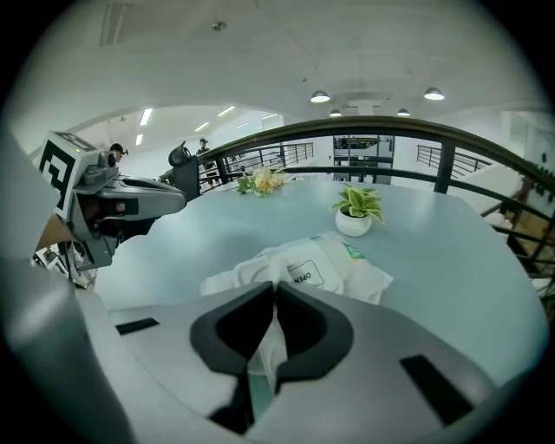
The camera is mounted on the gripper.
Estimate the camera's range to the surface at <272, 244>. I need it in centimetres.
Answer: 22.6
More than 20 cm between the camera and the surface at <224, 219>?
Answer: yes
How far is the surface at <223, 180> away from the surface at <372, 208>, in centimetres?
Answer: 109.7
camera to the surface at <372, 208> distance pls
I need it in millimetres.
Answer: 172
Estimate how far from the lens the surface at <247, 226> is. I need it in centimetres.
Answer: 29.1
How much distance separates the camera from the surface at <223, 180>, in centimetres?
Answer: 103.1
